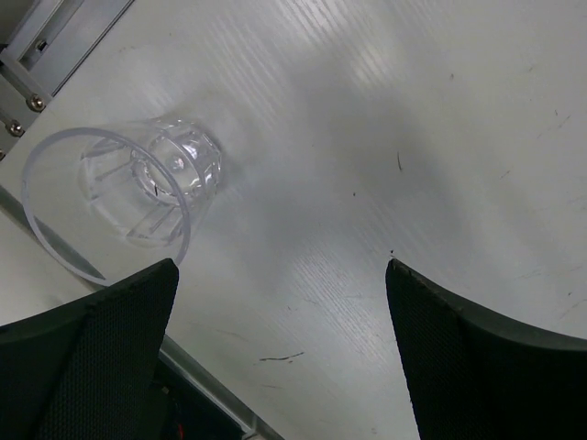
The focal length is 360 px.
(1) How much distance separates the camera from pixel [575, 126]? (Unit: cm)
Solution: 21.3 centimetres from the camera.
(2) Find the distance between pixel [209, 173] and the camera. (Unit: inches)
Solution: About 9.7 inches.
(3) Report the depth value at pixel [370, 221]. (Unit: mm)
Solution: I'd say 253 millimetres.
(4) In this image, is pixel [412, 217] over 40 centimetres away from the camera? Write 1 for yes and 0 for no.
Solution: 0
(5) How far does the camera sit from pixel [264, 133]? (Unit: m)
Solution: It's about 0.234 metres away.
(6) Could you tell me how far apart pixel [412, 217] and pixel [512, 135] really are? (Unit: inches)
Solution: About 3.1 inches apart.
